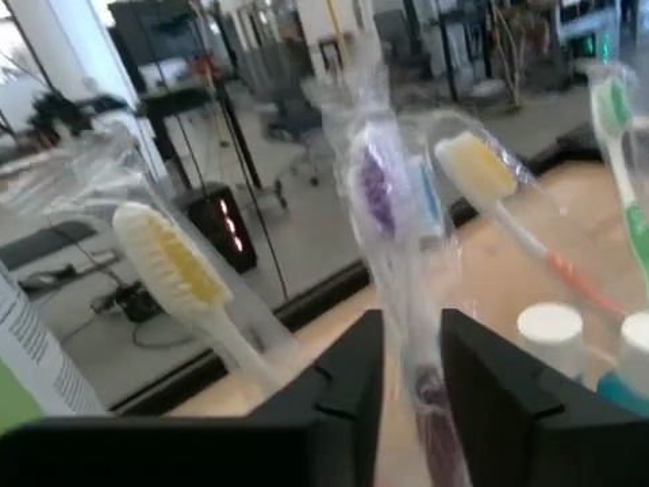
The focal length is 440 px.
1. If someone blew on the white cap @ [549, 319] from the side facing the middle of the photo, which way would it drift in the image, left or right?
right
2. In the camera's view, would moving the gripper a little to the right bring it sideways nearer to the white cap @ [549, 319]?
yes
